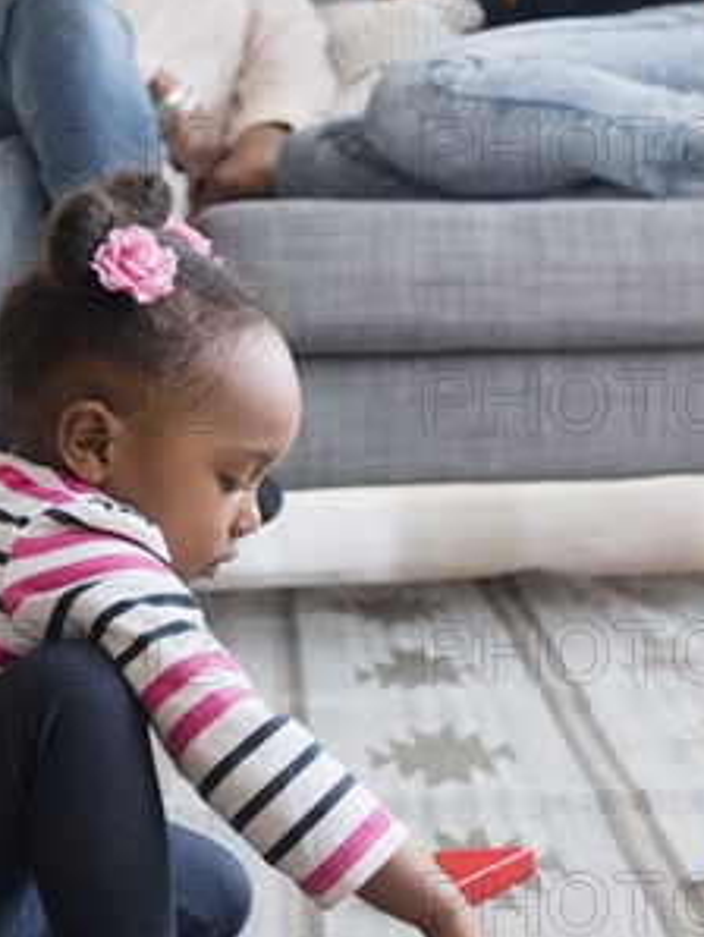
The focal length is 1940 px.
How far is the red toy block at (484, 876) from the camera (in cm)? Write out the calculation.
Endpoints: (435, 863), (535, 859)
Real size ≈ 6.4 cm
Size in pixels = sqrt((535 - 435)^2 + (863 - 859)^2) = 100 px
Distance = focal length * real size / size in pixels = 1940 * 6.4 / 100 = 124.2 cm
